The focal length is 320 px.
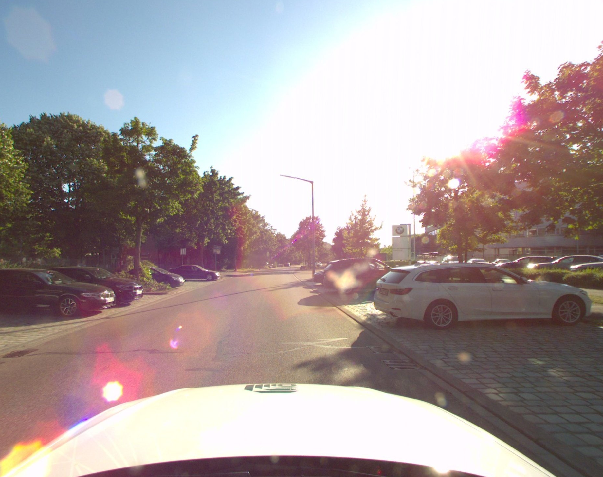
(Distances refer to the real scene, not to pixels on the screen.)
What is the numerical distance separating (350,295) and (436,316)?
22.5 feet

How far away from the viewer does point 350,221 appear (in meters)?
40.5

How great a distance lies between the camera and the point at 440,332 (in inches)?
269

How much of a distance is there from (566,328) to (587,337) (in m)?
0.90

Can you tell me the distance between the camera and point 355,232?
40.3m

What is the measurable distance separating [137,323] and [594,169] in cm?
1460

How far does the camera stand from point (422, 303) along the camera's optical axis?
7314 millimetres

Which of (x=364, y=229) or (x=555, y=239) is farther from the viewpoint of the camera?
(x=555, y=239)

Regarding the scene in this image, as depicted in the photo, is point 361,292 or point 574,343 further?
point 361,292

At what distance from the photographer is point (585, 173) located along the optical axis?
12436 mm

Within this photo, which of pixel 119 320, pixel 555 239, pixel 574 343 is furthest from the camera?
pixel 555 239

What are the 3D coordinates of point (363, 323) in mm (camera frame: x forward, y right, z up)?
(7927, 1486, -2092)

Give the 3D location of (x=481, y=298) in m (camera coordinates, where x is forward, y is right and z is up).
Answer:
(7.45, 3.93, -1.34)

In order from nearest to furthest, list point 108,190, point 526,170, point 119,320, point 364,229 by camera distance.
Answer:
point 119,320 → point 526,170 → point 108,190 → point 364,229

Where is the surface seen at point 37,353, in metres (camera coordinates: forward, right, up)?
(5.39, -5.06, -2.16)

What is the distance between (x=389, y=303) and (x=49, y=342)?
7.77 meters

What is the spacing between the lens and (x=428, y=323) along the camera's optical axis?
737cm

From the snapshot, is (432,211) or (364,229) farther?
(364,229)

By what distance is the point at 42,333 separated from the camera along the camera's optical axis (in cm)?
702

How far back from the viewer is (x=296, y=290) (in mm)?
17042

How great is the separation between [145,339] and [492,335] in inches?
277

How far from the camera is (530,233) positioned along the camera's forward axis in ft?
207

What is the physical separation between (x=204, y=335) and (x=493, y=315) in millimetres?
6421
